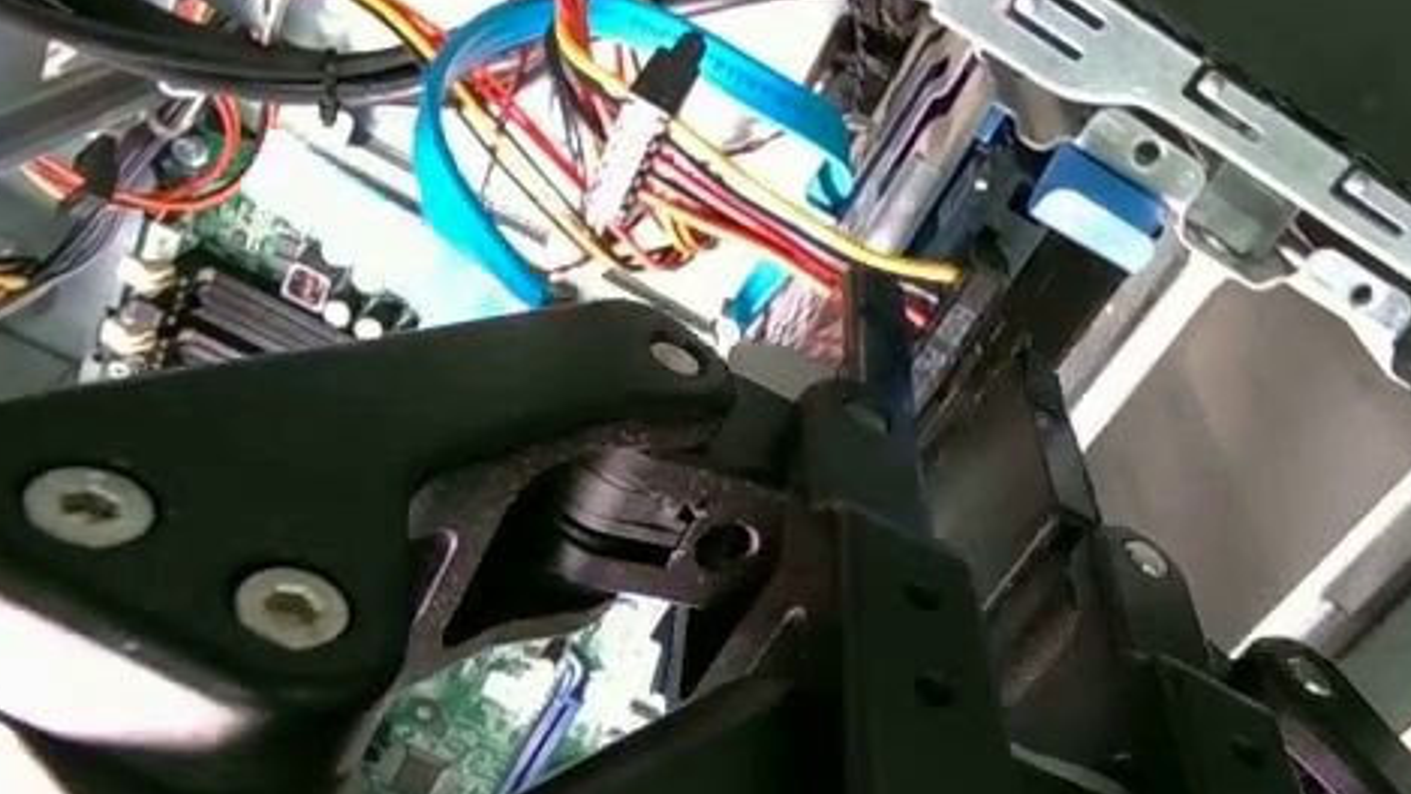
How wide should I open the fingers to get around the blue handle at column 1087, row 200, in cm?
To grasp the blue handle at column 1087, row 200, the gripper must open about 1.0 centimetres.
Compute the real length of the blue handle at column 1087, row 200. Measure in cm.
The estimate for the length of the blue handle at column 1087, row 200 is 1.7 centimetres.
